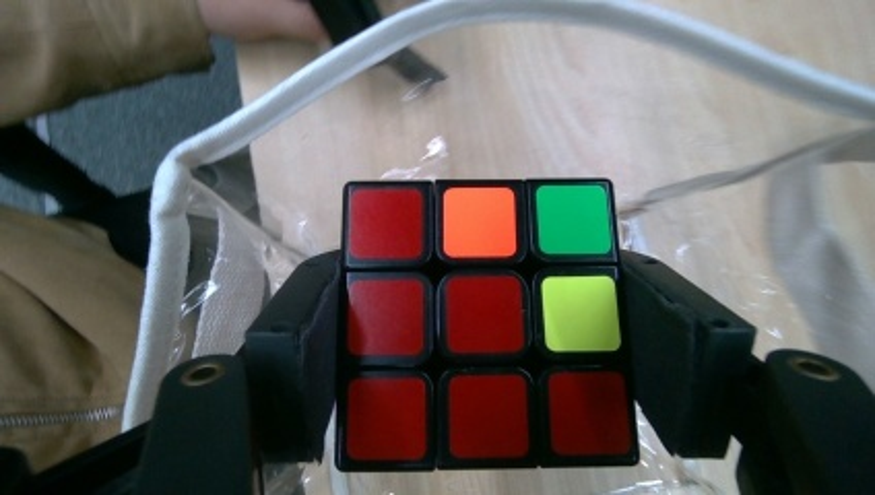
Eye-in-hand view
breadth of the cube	2.2 inches.
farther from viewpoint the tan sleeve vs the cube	The tan sleeve.
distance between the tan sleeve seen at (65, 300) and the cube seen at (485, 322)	13.2 inches.
